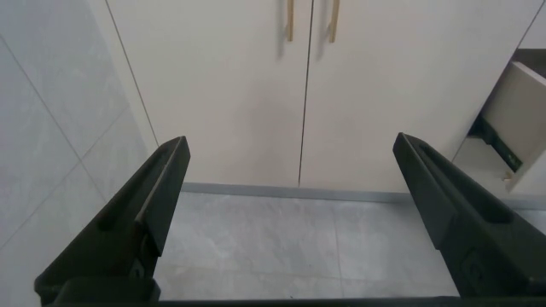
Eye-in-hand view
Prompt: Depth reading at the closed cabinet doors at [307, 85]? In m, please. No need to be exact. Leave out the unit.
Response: 0.66

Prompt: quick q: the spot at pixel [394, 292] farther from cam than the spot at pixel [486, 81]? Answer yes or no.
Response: Yes

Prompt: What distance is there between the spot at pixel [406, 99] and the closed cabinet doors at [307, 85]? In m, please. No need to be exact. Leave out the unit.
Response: 0.24

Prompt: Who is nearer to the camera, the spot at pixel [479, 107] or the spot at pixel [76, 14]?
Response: spot at pixel [76, 14]

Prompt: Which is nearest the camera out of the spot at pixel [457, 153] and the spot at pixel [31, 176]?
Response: spot at pixel [31, 176]

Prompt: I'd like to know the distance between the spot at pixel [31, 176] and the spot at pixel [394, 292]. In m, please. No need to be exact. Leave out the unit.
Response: 0.85

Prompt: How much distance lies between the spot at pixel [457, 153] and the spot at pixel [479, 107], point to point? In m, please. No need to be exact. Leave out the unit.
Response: 0.15

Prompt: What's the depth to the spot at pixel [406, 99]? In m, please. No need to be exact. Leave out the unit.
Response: 0.66

